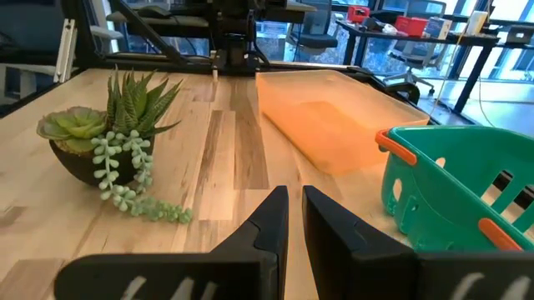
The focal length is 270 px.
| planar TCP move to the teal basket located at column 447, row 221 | Right: 12 centimetres, then down: 7 centimetres |
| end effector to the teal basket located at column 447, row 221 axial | 8 centimetres |
